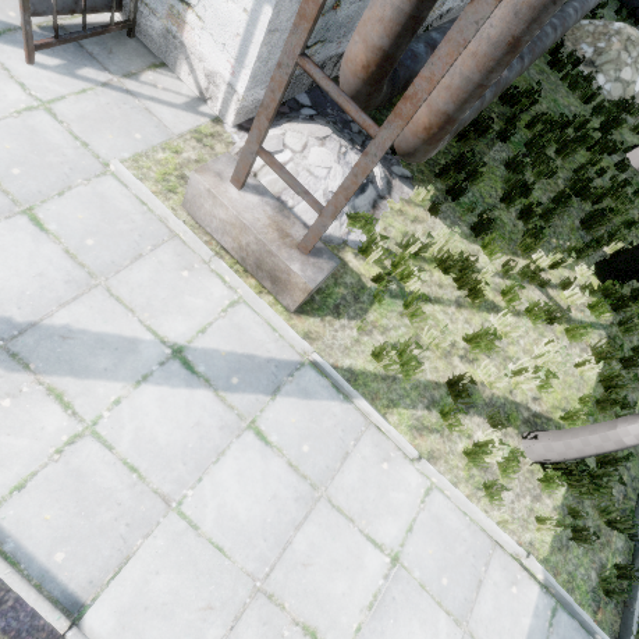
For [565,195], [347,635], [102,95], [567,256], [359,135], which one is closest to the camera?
[347,635]

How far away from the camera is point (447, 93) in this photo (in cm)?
467

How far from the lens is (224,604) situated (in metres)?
3.58

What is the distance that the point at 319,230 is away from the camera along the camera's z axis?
4.50 meters

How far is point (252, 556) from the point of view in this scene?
3.87 m

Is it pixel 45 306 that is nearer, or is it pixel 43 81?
pixel 45 306

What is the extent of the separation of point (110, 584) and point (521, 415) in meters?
5.21

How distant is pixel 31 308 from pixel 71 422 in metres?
1.11

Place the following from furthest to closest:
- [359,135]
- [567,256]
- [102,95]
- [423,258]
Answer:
1. [567,256]
2. [359,135]
3. [423,258]
4. [102,95]

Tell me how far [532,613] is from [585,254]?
6250mm

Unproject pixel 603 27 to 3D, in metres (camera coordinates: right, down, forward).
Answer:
(8.73, -8.97, 14.00)

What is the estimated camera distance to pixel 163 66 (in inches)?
234

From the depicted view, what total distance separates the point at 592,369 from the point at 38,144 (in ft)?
26.0

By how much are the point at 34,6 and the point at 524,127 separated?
9.17 metres

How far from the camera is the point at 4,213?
421 cm

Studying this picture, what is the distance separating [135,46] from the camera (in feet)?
19.3

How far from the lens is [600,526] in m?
5.85

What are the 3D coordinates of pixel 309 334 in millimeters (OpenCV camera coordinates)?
(-113, 184, 5137)

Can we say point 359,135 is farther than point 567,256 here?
No

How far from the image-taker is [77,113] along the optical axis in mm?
5045

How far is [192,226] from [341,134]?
2.84 meters

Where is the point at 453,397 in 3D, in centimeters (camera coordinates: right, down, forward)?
(170, 100, 566)

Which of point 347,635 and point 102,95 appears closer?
point 347,635
